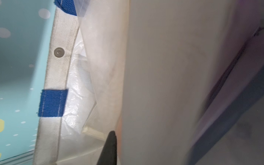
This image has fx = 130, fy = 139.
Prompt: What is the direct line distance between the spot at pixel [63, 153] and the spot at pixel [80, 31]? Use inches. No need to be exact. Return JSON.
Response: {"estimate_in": 7}

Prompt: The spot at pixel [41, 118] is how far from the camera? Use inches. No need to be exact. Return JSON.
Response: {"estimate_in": 7}

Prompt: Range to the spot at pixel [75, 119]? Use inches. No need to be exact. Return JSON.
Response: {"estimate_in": 8}

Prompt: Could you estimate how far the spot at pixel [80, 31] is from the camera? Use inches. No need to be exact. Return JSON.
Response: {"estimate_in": 6}

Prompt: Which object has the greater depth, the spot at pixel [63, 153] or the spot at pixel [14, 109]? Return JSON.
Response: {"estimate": "spot at pixel [14, 109]"}

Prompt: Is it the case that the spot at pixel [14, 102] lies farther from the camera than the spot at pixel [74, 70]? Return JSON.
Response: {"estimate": true}

